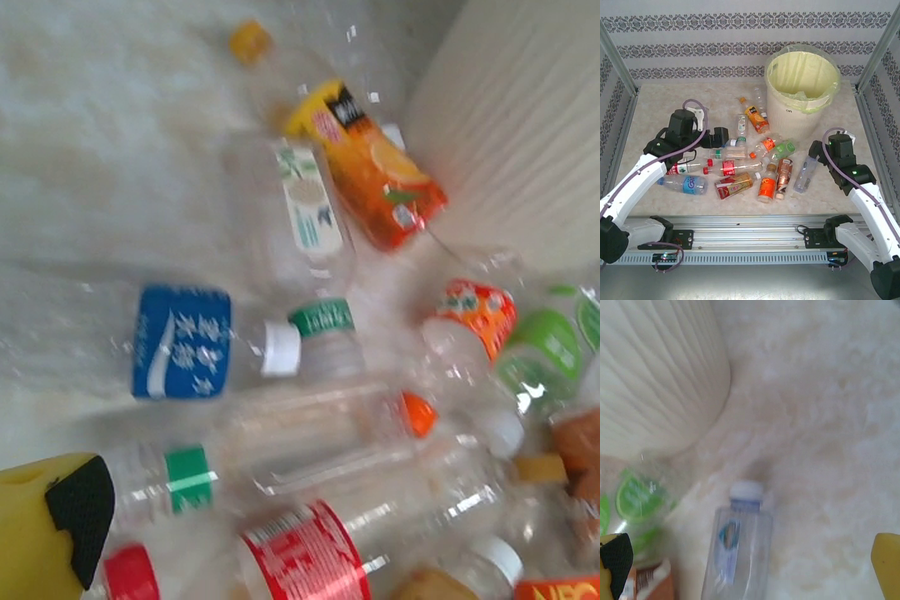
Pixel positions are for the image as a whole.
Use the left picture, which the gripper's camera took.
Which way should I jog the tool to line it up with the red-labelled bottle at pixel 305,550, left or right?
left
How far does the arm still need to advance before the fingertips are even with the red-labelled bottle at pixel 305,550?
3.6 inches
